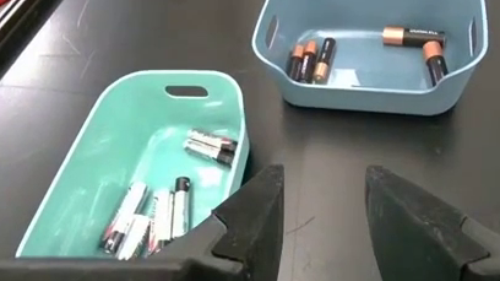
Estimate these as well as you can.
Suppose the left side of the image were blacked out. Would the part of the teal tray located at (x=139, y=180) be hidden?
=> Yes.
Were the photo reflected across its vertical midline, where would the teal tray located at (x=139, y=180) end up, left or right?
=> Right.
